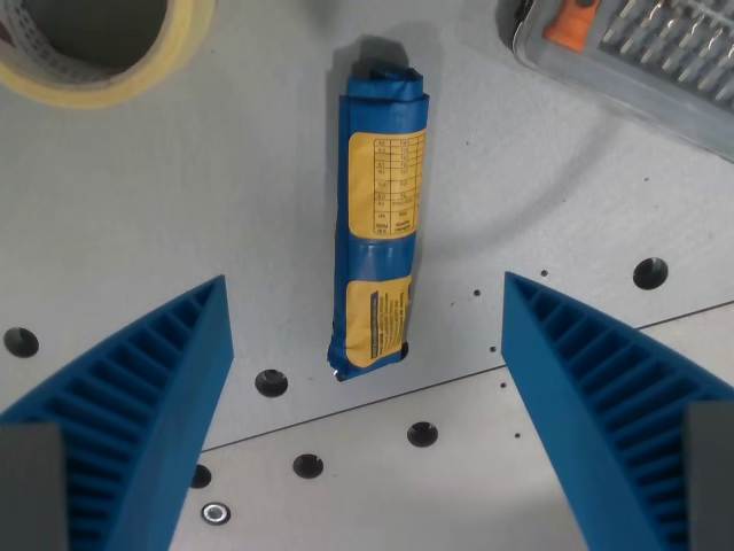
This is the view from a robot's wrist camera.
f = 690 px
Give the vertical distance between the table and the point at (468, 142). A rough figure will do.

0 centimeters

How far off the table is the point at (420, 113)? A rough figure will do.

3 centimeters

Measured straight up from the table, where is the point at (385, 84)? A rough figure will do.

3 centimeters

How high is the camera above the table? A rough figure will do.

33 centimeters

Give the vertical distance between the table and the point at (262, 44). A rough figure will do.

0 centimeters

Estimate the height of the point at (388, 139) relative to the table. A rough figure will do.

3 centimeters

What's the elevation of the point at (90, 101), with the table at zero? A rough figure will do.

5 centimeters

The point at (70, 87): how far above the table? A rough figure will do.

5 centimeters

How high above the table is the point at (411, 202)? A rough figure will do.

3 centimeters

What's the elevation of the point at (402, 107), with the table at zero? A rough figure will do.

3 centimeters

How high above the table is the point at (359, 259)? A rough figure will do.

3 centimeters

